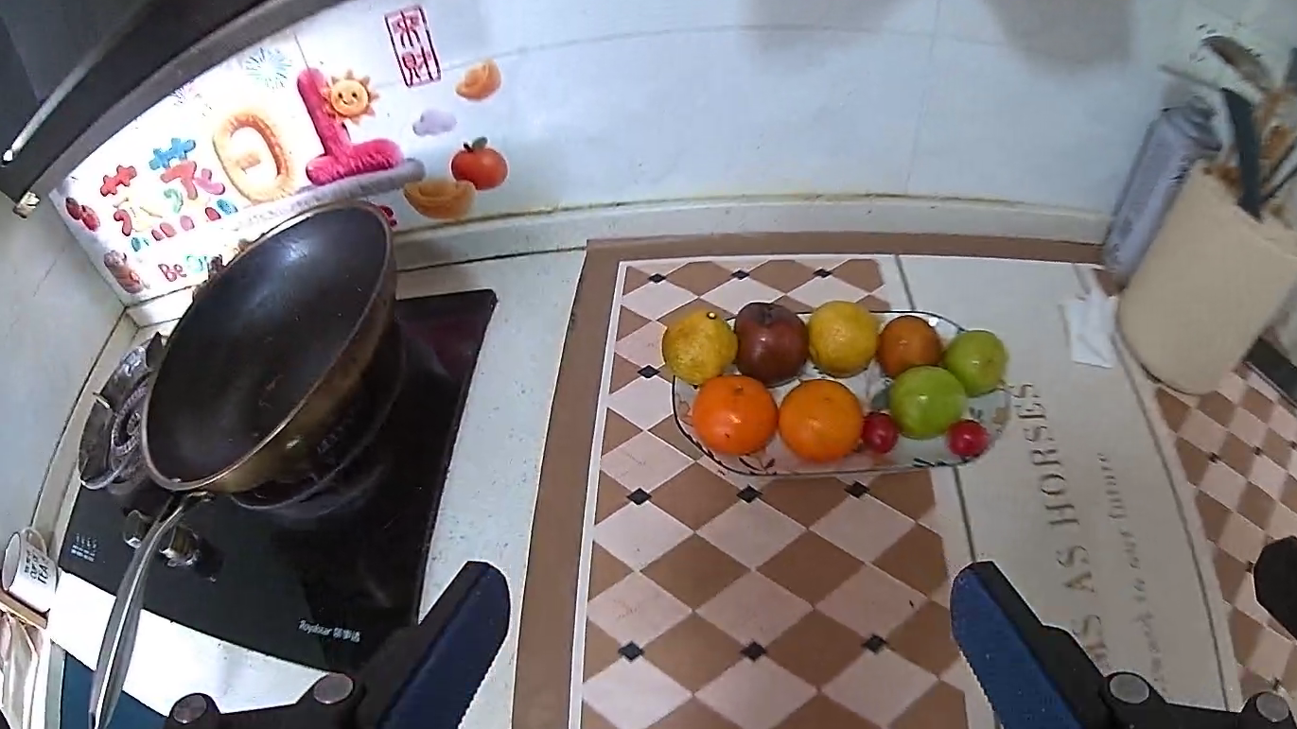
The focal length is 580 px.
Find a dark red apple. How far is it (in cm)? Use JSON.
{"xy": [772, 337], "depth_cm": 43.9}
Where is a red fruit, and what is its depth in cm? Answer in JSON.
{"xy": [877, 435], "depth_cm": 42.4}
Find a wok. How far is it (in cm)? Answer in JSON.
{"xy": [273, 345], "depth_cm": 45.5}
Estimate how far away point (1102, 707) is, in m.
0.06
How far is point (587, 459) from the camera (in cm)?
45.7
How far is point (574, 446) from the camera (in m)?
0.46
